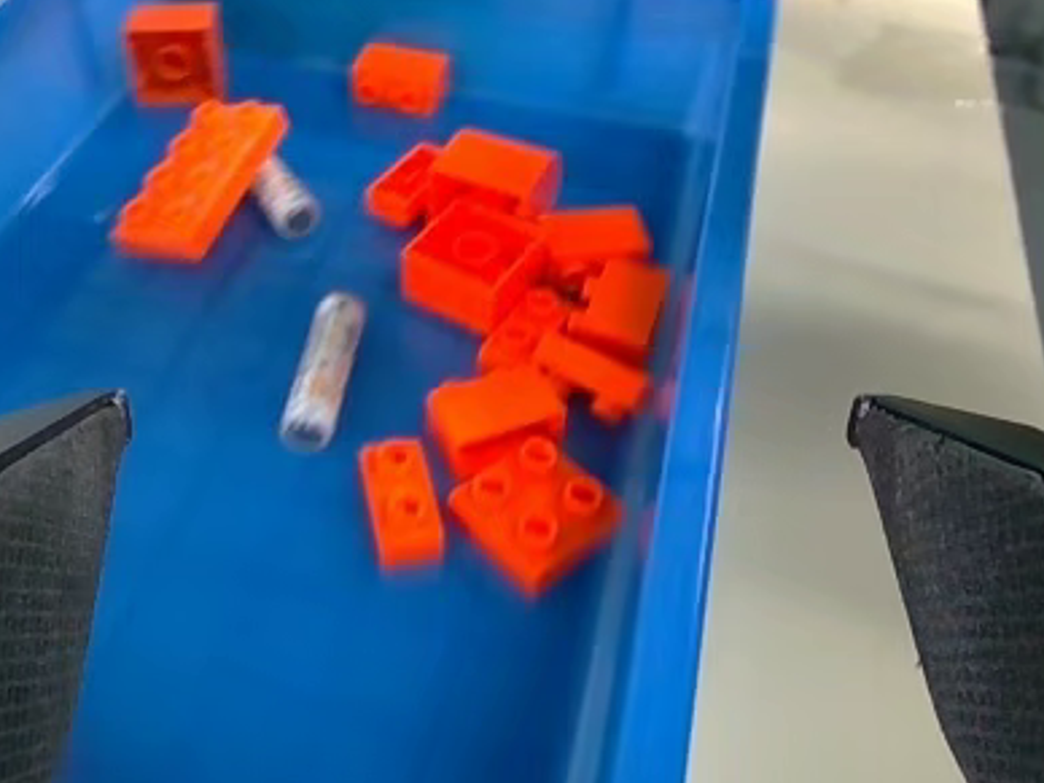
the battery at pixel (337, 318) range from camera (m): 0.271
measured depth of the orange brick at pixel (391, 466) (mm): 239
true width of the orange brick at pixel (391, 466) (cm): 1.4
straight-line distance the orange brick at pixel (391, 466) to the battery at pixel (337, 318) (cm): 4.9
